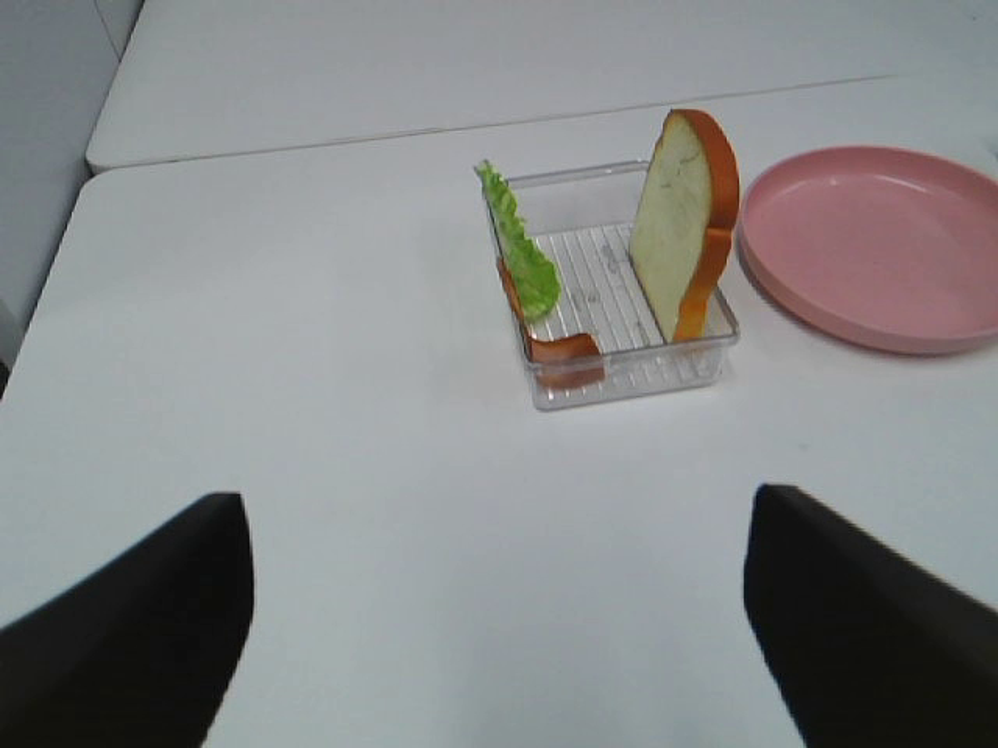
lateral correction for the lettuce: right
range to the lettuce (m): 0.539
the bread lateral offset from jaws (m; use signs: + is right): +0.123
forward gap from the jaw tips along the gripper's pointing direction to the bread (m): 0.368
